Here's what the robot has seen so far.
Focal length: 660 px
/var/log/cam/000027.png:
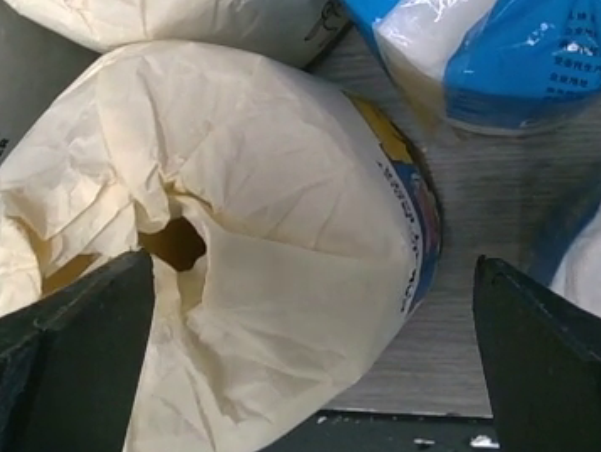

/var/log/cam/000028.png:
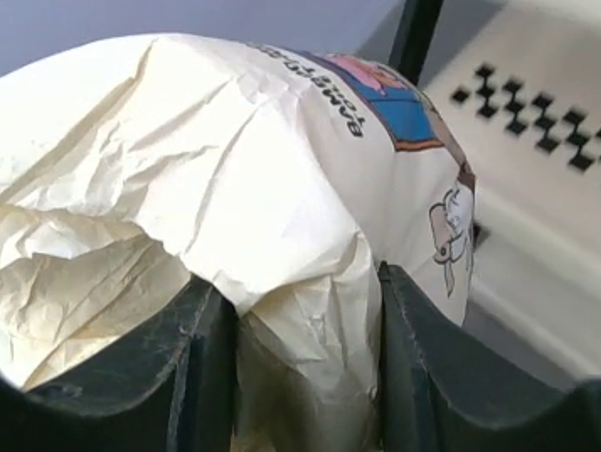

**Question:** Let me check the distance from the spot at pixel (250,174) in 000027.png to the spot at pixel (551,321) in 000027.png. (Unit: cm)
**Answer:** 7.8 centimetres

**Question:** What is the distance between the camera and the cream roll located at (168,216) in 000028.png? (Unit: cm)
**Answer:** 12.7 centimetres

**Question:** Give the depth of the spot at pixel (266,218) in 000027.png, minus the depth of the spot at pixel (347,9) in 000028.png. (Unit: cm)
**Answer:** -73.7 centimetres

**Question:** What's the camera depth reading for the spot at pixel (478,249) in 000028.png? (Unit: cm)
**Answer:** 59.7 centimetres

